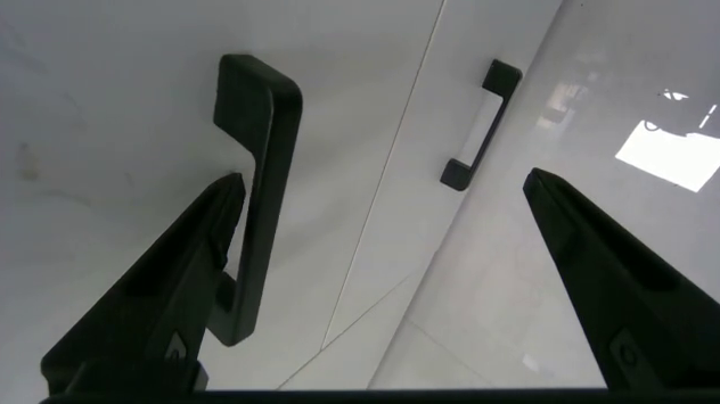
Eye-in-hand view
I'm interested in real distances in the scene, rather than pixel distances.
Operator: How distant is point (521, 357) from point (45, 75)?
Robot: The distance is about 63.8 centimeters.
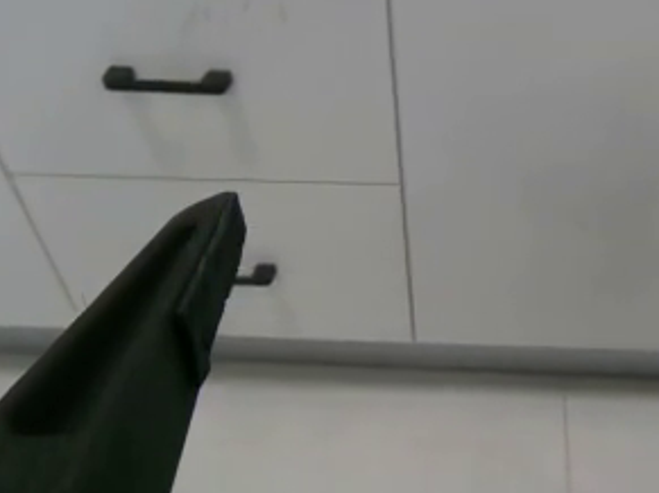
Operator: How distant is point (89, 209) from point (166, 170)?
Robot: The distance is about 10.1 centimeters.
